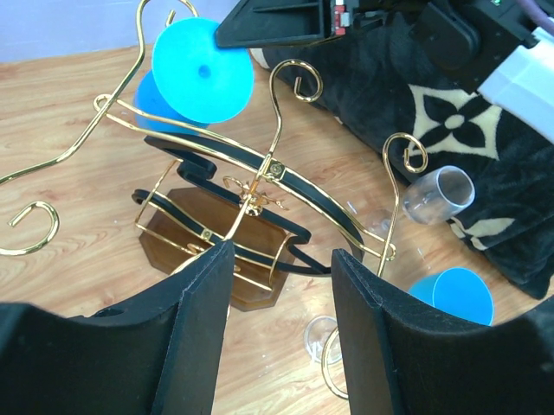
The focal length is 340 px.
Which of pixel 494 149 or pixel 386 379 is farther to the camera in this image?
pixel 494 149

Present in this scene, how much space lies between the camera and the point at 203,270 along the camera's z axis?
108 millimetres

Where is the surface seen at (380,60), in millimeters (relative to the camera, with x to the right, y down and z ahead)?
(138, -211, 474)

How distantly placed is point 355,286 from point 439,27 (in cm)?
25.1

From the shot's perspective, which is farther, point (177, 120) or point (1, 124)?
point (1, 124)

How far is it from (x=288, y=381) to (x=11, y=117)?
0.563 meters

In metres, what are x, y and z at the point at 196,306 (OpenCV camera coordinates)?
(-0.023, 0.025, 0.089)

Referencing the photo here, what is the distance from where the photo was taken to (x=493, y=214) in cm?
50.6

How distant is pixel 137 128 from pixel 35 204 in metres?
0.295

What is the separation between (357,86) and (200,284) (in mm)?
486

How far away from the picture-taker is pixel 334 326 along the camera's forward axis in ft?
1.684

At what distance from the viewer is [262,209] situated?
32.8 cm

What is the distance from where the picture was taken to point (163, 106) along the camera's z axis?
0.253m

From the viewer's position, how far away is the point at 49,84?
53.3 centimetres

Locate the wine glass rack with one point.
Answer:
(275, 169)

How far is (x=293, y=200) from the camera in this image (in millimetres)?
569

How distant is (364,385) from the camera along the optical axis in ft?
0.283

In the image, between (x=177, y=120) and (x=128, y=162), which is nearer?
(x=177, y=120)
